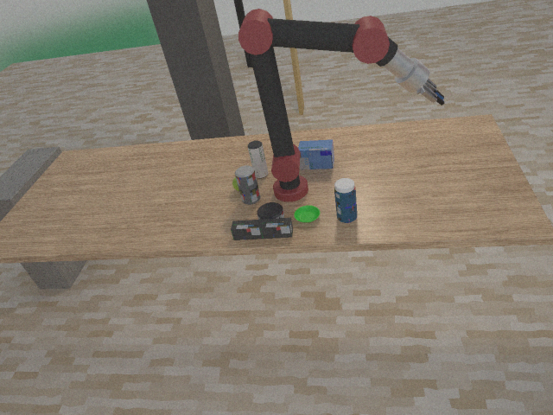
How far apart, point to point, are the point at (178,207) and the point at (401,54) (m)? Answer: 0.9 m
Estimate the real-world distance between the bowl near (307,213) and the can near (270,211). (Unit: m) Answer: 0.1 m
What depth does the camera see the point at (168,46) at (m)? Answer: 2.5 m
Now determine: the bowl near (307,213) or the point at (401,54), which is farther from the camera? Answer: the bowl near (307,213)
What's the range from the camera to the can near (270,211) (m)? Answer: 1.4 m
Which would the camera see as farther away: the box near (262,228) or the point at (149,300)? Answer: the point at (149,300)
